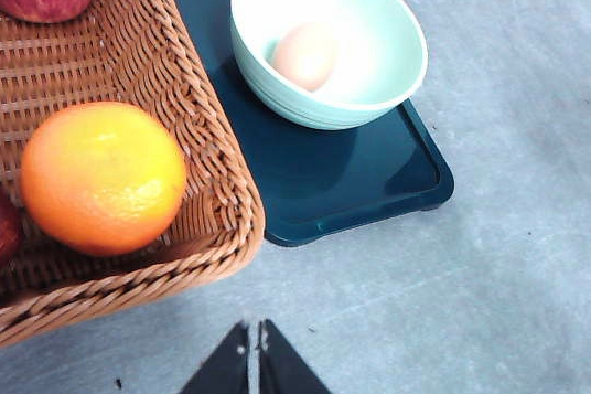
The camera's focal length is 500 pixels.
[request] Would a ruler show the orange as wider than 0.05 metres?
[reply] Yes.
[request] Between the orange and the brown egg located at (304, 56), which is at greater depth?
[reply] The brown egg.
